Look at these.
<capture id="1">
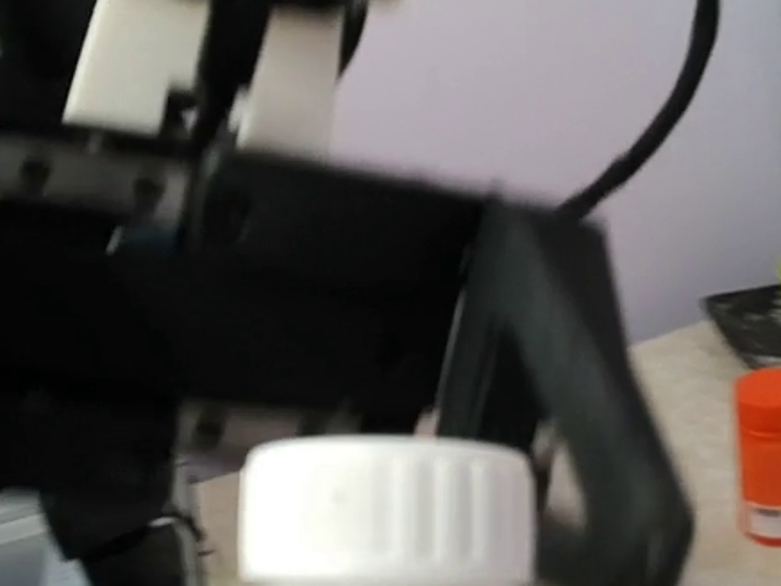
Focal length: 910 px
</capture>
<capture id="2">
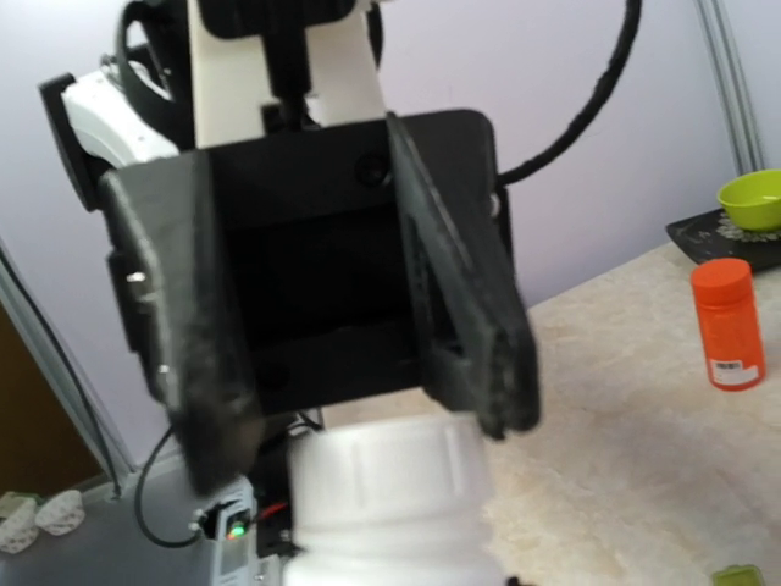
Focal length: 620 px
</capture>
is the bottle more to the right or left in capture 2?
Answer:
Right.
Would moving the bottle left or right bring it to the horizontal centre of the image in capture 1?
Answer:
Left.
